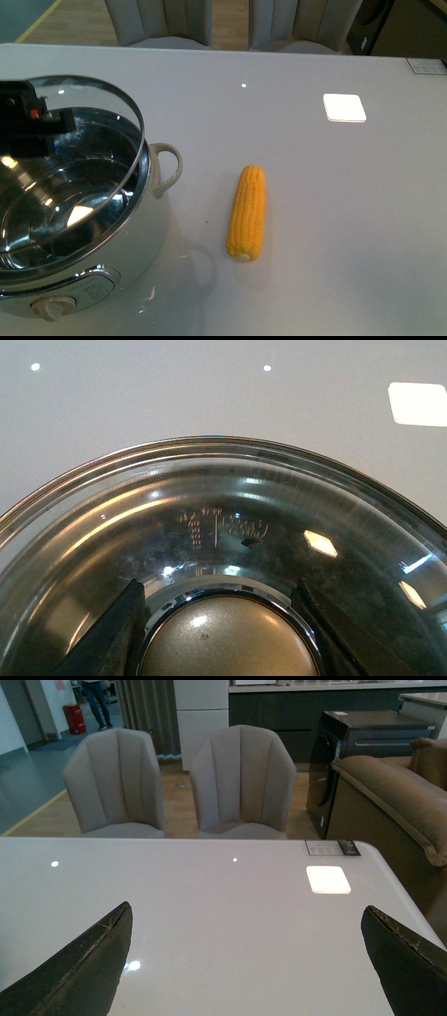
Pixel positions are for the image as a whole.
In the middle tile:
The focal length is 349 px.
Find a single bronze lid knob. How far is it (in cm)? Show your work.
Position in the image: (229, 669)
Endpoints: (140, 655), (320, 655)
Apparent size = 320 - 140 = 180 px
Physical size: about 4.0 cm
Distance = focal length * physical size / apparent size = 349 * 4.0 / 180 = 7.8 cm
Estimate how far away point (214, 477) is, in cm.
18.8
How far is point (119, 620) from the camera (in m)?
0.07
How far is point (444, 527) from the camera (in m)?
0.16
